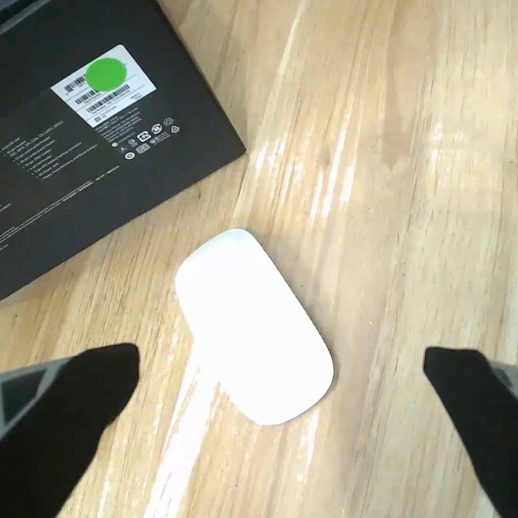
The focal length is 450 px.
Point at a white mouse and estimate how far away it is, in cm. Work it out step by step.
Pixel: (257, 338)
Opposite edges: (196, 250), (303, 411)
Size in pixels = √((303 - 196)² + (411 - 250)²) = 193 px
Actual size ≈ 11.2 cm
Depth = focal length × actual size / size in pixels = 450 × 11.2 / 193 = 26.1 cm
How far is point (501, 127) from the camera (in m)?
0.263
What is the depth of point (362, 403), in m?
0.226
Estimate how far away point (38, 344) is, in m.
0.290
